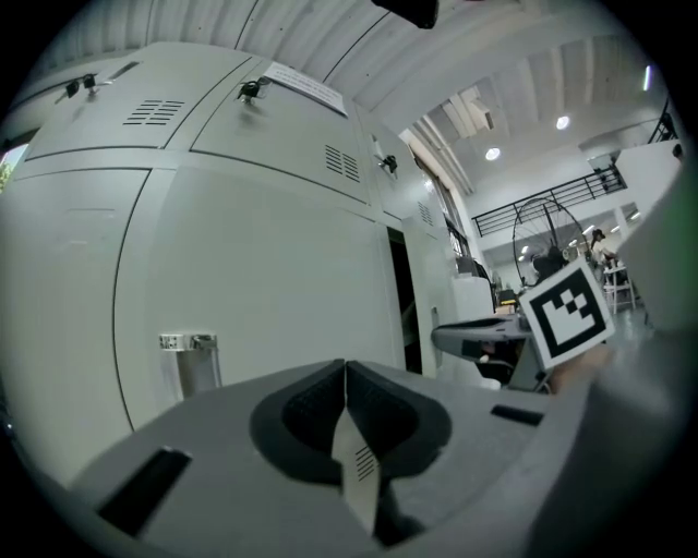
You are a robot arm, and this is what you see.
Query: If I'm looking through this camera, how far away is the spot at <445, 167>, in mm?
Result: 3694mm.
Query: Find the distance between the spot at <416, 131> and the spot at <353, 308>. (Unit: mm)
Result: 4596mm.
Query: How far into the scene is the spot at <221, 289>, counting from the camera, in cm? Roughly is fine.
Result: 11cm.
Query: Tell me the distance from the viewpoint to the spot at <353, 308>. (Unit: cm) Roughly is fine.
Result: 19cm.
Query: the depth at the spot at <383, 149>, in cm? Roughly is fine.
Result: 36cm.
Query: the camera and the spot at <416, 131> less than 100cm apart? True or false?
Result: False.
